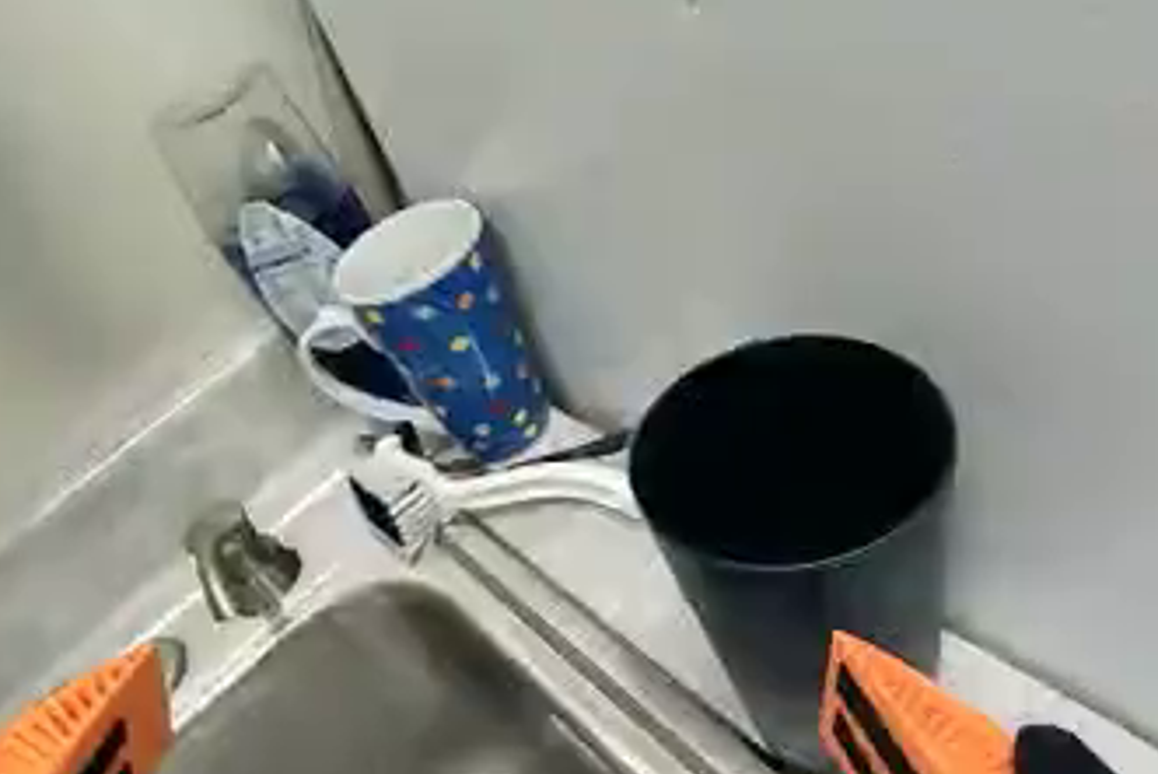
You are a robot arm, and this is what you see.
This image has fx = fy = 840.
### Does dragging the faucet rightward take it away from the middle of the image?
no

### In a mirrored, selfie-style preview of this shot, which way from the faucet is the black tumbler: right or left?
left

### For which would a laser rangefinder at the camera measure a longer light flight time: the black tumbler or the faucet?
the faucet

### Is the blue polka-dot mug the wrong answer to 'which is more to the left in this image, the blue polka-dot mug or the black tumbler?'
no

### Rebuilding this photo as paper cutout layers, should the black tumbler be placed behind the faucet?
no

